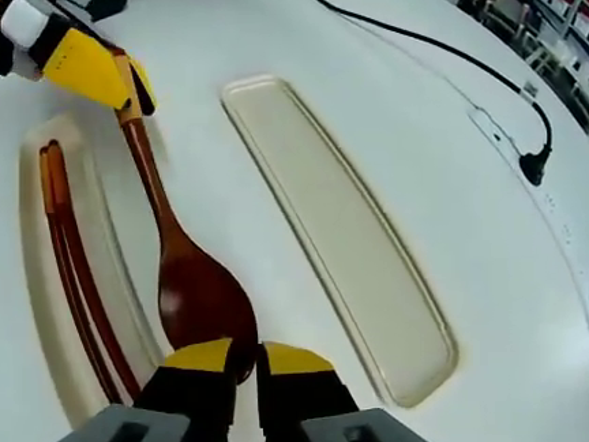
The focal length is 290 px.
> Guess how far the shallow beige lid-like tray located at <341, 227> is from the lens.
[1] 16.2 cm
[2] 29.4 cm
1
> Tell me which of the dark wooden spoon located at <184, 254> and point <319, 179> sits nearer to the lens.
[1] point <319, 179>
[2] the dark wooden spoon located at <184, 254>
2
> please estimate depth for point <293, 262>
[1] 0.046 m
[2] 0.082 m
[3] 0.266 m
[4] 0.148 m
4
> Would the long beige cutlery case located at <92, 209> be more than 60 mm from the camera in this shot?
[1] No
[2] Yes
2
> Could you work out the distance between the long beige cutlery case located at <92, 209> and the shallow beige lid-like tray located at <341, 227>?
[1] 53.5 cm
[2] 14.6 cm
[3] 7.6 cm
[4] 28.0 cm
2
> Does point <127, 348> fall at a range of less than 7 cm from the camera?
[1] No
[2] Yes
1
